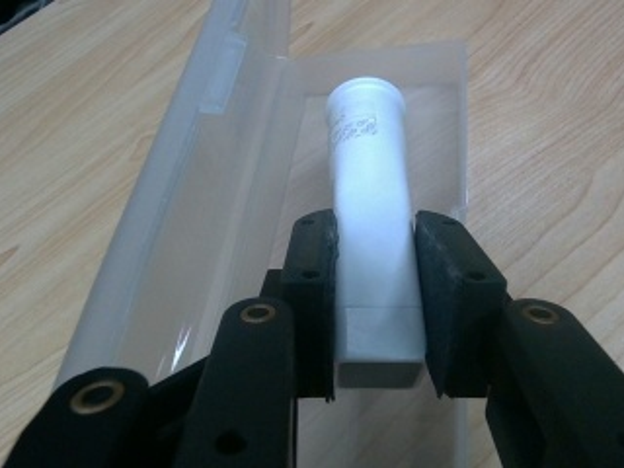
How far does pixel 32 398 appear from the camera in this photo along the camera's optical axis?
159mm

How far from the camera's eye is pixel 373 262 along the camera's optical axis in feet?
0.313

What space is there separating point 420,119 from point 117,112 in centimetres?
15.7

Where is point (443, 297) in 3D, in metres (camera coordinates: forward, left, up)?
(0.079, -0.025, -0.012)

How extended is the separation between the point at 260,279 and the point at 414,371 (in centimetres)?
7.8

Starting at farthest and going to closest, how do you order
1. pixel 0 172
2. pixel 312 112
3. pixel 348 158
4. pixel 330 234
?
pixel 0 172, pixel 312 112, pixel 348 158, pixel 330 234

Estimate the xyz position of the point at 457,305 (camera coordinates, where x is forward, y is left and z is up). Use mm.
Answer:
(73, -26, -13)

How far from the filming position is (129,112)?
0.222 meters

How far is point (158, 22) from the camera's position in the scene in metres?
0.257

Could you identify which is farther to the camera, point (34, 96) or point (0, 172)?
point (34, 96)

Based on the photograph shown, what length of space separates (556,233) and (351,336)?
8.5 cm

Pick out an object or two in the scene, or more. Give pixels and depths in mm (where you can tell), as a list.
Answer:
- white tube [371, 184]: 109 mm
- open clear plastic case [205, 184]
- wooden table [605, 147]: 140 mm

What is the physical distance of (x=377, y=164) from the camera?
4.46 inches

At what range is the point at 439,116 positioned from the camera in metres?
0.166

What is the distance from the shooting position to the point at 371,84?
0.452 ft

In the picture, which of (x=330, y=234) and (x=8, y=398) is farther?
(x=8, y=398)

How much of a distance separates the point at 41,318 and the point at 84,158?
0.082 m

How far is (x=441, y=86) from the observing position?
173 millimetres
